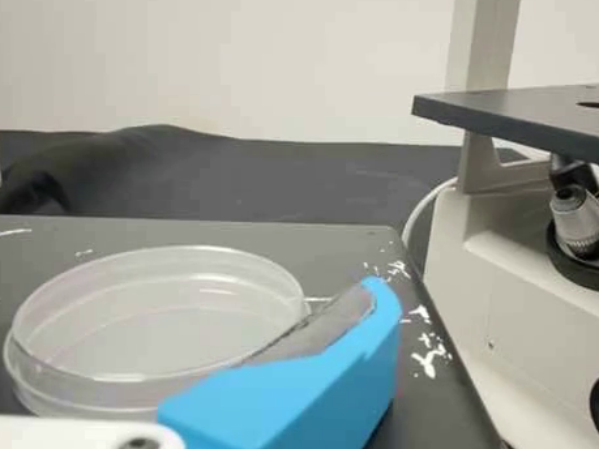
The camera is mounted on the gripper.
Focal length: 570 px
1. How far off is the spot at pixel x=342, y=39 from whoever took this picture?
762 millimeters
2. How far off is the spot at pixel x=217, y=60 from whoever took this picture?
786 millimeters
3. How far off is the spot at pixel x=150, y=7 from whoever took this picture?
760 millimeters
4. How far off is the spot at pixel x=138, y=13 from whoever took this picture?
764 millimeters
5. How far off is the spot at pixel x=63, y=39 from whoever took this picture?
783 millimeters
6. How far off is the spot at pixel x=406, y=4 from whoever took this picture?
735 millimeters
